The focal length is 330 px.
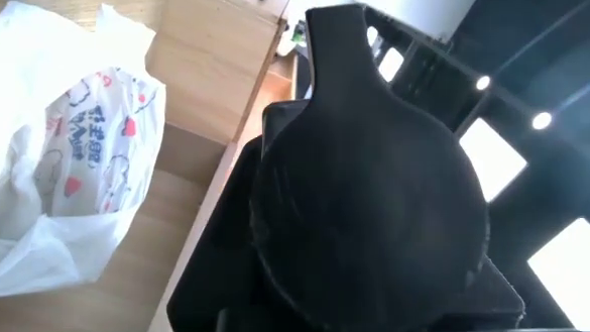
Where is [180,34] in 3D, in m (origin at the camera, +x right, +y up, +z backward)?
(-0.260, 0.296, -0.735)

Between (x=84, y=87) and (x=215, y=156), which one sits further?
(x=215, y=156)

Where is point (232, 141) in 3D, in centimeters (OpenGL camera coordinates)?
(-16.1, 6.3, -84.7)

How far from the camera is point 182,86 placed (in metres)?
0.784

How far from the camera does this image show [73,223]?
44.4cm

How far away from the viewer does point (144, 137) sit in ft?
1.487

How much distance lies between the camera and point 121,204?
0.456 meters

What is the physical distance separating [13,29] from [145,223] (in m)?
0.502

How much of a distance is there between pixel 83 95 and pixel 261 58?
0.419 metres

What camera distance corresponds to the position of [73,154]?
48.2 centimetres

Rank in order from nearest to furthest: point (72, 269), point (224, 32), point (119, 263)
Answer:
point (72, 269) < point (119, 263) < point (224, 32)

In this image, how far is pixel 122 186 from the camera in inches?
18.07

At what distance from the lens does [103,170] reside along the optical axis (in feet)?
1.548

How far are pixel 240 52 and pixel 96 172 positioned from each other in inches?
16.52

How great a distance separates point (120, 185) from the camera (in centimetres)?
46.0

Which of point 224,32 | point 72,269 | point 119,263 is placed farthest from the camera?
point 224,32

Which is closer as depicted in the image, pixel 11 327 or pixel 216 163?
pixel 11 327

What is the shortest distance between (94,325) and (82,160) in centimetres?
25.4

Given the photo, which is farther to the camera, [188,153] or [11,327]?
[188,153]

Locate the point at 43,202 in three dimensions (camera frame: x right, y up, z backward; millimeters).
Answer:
(-358, -52, -459)

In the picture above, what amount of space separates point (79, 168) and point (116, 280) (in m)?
0.218

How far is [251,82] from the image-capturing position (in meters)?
0.781

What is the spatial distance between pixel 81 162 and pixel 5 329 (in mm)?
252
